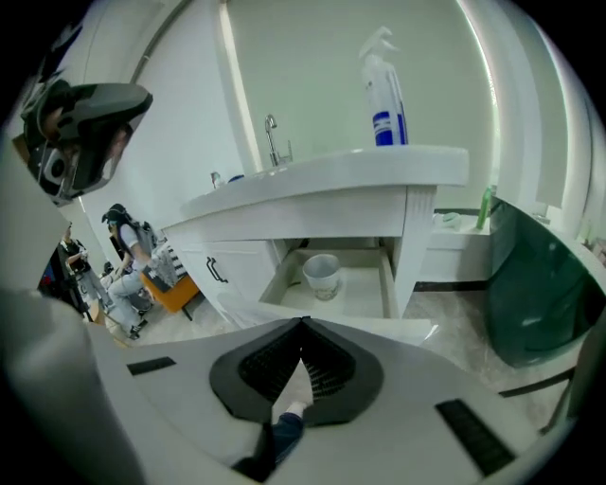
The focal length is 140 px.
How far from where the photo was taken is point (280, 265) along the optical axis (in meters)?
0.382

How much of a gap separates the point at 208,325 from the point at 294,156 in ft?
4.339

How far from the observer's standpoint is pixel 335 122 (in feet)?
2.036

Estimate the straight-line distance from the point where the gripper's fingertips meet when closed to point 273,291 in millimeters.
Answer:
218

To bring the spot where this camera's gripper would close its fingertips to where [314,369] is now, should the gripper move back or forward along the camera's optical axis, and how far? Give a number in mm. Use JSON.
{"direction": "back", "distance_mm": 21}

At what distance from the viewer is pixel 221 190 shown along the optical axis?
10.36 inches

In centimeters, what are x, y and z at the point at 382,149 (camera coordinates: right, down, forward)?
(9.8, -12.1, 14.4)

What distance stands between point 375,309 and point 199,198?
480 millimetres

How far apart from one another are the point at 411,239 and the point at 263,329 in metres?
0.278

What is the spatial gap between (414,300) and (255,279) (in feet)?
3.137

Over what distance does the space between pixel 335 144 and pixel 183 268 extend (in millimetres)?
1336

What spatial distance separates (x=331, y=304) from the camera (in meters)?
0.304

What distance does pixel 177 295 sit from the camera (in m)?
0.838

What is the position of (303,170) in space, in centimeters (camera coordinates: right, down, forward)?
(0.0, -11.2, 19.3)

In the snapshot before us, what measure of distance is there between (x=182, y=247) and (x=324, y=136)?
0.932 m

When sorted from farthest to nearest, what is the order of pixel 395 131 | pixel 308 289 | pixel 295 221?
pixel 308 289 > pixel 295 221 > pixel 395 131

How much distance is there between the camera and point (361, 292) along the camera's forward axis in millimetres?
310

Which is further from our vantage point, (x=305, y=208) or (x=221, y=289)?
(x=221, y=289)

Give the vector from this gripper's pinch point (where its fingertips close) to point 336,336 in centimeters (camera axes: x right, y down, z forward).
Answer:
(2.7, 0.2, -3.0)

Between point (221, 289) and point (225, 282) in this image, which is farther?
point (221, 289)

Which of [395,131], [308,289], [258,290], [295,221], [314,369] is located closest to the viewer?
[314,369]

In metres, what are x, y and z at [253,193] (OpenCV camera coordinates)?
(-0.091, -0.096, 0.241)

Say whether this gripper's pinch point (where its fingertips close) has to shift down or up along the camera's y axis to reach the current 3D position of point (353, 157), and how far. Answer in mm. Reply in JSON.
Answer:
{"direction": "up", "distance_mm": 168}

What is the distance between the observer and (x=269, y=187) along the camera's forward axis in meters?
0.224

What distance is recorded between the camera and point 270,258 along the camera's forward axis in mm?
378

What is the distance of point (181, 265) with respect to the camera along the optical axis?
0.874 meters
